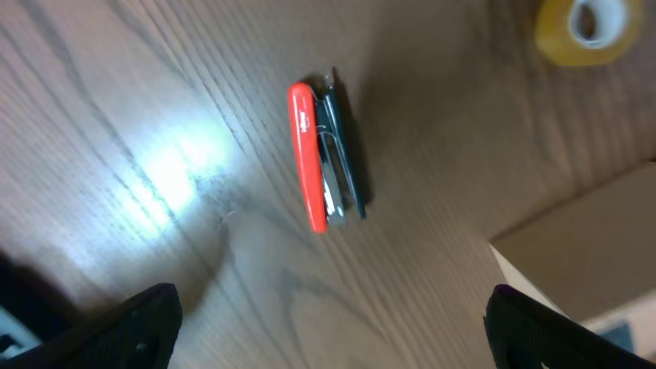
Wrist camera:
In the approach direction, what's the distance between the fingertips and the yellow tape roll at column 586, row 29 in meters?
0.176 m

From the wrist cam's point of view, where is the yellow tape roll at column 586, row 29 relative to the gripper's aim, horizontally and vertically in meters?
Right by 0.173 m, up by 0.069 m

